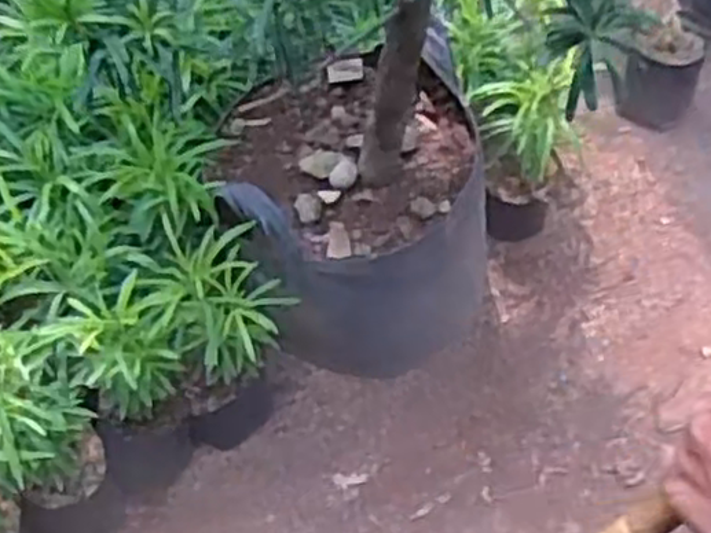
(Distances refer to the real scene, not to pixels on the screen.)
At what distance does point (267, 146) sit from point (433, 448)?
1.520ft

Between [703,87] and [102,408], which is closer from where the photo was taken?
[102,408]

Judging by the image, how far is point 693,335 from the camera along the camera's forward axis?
144.0cm

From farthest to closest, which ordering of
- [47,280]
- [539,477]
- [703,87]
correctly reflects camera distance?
[703,87] → [539,477] → [47,280]

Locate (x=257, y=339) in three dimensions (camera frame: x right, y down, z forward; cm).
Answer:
(-11.6, 8.8, 112.7)

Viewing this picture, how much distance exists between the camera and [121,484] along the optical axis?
46.94 inches

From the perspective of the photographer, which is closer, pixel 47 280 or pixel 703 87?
pixel 47 280

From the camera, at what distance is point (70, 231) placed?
113.8 centimetres

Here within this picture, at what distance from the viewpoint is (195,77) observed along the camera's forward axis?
4.260ft

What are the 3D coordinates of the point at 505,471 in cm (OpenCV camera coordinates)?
(20.5, 28.2, 128.9)

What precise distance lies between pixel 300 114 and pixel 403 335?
1.079 ft

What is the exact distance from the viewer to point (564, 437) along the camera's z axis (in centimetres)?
132.8

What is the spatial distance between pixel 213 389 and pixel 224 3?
0.553 metres

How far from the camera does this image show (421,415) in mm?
1319

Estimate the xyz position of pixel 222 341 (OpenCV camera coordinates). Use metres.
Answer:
(-0.156, 0.089, 1.110)

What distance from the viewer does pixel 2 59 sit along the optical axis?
125.5 cm

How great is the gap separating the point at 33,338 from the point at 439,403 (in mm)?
568

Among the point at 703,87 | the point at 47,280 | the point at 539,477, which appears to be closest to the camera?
the point at 47,280

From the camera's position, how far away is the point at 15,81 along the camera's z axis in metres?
1.209

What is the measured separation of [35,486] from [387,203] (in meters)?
0.545

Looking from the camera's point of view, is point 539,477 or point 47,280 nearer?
point 47,280

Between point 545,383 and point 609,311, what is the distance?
173mm

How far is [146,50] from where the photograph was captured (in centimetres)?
91.3
